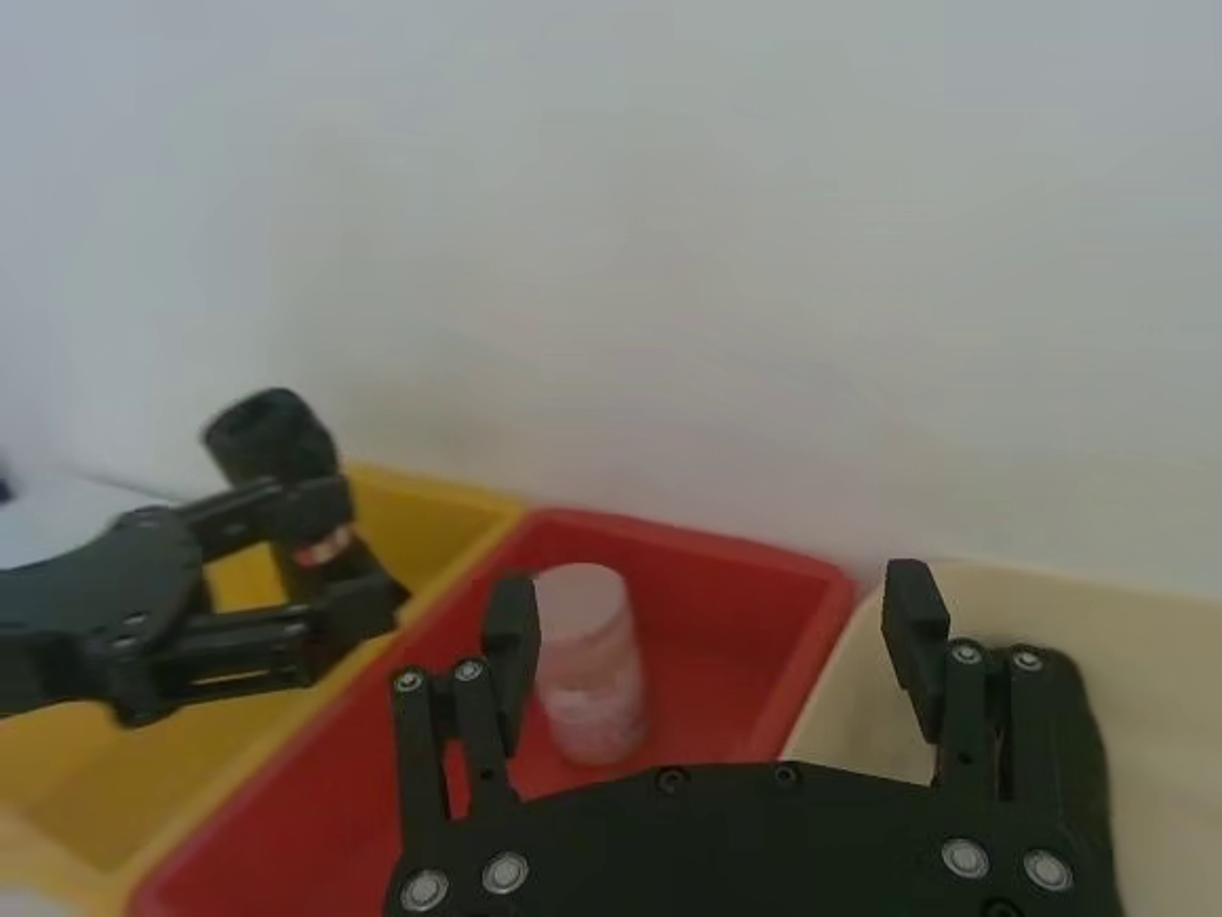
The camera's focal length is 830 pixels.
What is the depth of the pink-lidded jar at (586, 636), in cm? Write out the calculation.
Actual span ≈ 9.0 cm
Edges: (582, 563), (595, 765)
Span in the image = √((595 − 582)² + (765 − 563)²) = 202 px
Depth = focal length × actual span / span in the image = 830 × 9.0 / 202 = 37.0 cm
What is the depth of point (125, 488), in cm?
70.6
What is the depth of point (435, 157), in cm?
38.9
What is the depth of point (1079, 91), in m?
0.254
